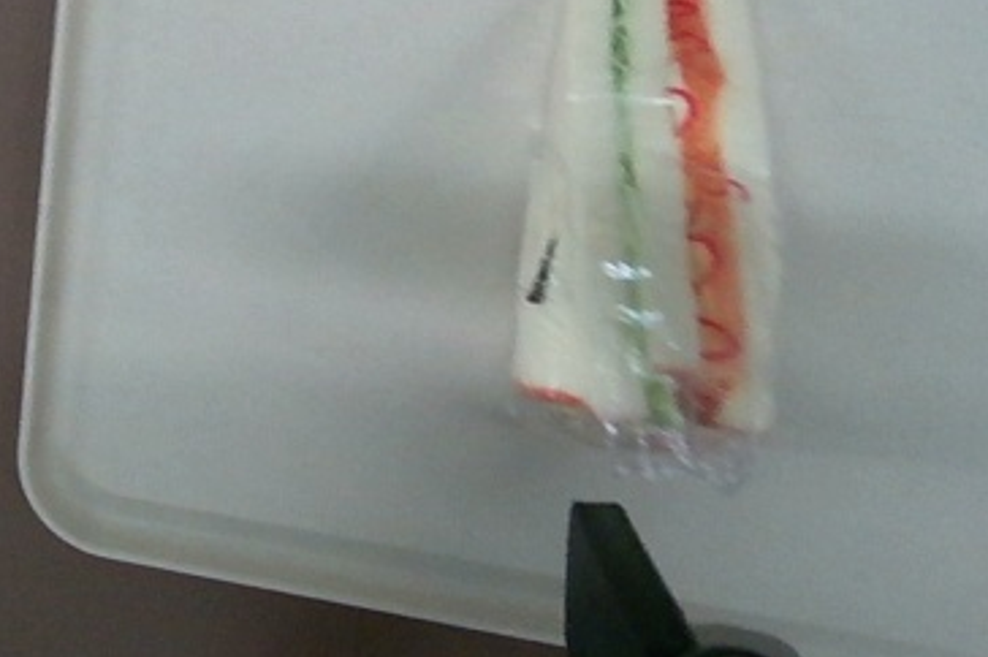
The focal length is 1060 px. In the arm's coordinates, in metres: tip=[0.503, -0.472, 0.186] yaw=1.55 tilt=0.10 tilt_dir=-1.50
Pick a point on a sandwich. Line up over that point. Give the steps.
Sandwich: at (658, 204)
Where the gripper would land: (362, 238)
Offset right in the picture ≈ 0.081 m
Offset up in the picture ≈ 0.025 m
Picture right, in the arm's axes = (cos(yaw), sin(yaw)) = (cos(1.55), sin(1.55)) = (0.021, 1.000)
Picture up, in the arm's axes = (-sin(yaw), cos(yaw)) = (-1.000, 0.021)
Move = offset right × picture right + offset up × picture up = 0.081 × (0.021, 1.000) + 0.025 × (-1.000, 0.021) = (-0.023, 0.082) m
New position = tip + move = (0.503, -0.472) + (-0.023, 0.082) = (0.480, -0.390) m
Distance to move = √((-0.023)² + 0.082²) = 0.085 m
Lined up before moving (within 0.02 m)? 0.085 ≥ 0.02, so no
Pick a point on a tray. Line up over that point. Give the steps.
Tray: at (286, 194)
Where the gripper would land: (362, 238)
Offset right in the picture ≈ -0.025 m
Offset up in the picture ≈ 0.014 m
Picture right, in the arm's axes = (cos(yaw), sin(yaw)) = (cos(1.55), sin(1.55)) = (0.021, 1.000)
Picture up, in the arm's axes = (-sin(yaw), cos(yaw)) = (-1.000, 0.021)
Move = offset right × picture right + offset up × picture up = -0.025 × (0.021, 1.000) + 0.014 × (-1.000, 0.021) = (-0.015, -0.025) m
New position = tip + move = (0.503, -0.472) + (-0.015, -0.025) = (0.488, -0.497) m
Distance to move = √((-0.015)² + (-0.025)²) = 0.029 m
Lined up before moving (within 0.02 m)? 0.029 ≥ 0.02, so no
